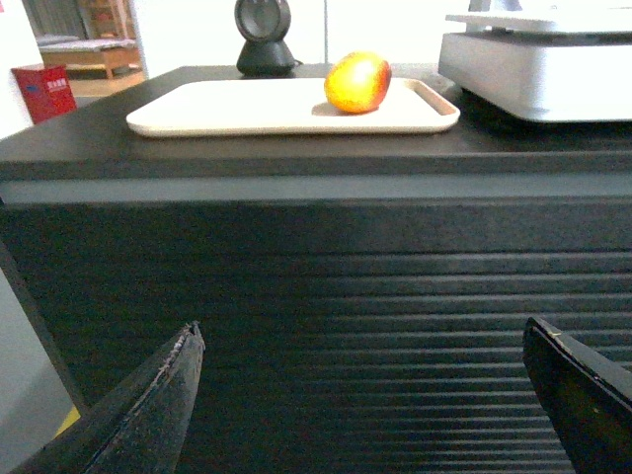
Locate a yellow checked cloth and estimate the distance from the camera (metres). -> There isn't a yellow checked cloth in this view.
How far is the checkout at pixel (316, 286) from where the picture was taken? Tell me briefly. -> Depth: 0.355 meters.
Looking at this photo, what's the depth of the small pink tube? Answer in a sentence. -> There isn't a small pink tube in this view.
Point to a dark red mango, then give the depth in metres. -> (357, 82), 0.381 meters
